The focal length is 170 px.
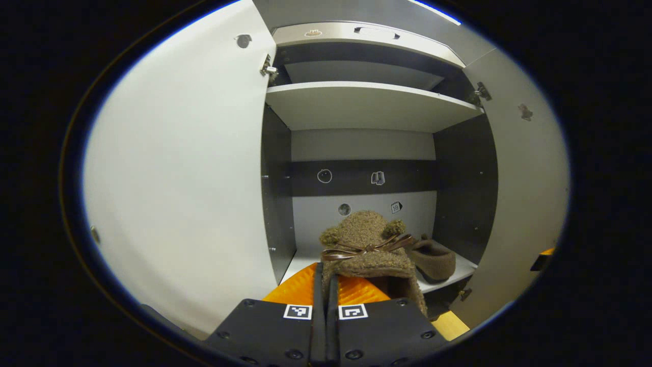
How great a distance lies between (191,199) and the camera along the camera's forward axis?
0.097 metres

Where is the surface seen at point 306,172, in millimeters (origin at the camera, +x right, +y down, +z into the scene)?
(-57, -51, 496)

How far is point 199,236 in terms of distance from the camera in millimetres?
100

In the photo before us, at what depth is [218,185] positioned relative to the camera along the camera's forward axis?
0.133 metres

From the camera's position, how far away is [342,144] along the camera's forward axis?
1.604ft

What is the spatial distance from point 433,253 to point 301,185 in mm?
433

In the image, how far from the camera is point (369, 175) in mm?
488

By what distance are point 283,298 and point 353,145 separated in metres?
0.483

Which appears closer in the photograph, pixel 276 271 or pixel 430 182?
pixel 276 271

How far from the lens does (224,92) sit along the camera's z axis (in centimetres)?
12.0

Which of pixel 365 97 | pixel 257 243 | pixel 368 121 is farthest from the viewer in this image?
pixel 368 121

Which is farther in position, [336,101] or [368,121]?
[368,121]

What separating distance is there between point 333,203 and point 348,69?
472mm

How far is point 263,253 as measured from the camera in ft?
0.703

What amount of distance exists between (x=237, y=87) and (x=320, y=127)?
350mm

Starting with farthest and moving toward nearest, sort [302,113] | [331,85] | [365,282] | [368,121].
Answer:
[368,121] → [302,113] → [331,85] → [365,282]

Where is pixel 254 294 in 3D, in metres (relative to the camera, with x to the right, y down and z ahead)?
(-0.097, 0.169, 0.163)

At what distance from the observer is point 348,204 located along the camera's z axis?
1.625 feet

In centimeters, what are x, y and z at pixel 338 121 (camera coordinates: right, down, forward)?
(3.8, -20.6, 41.7)

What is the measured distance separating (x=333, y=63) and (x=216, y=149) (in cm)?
41.8

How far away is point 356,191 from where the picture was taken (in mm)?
492

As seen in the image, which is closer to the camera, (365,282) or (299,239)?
(365,282)

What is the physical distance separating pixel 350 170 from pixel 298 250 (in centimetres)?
34.2
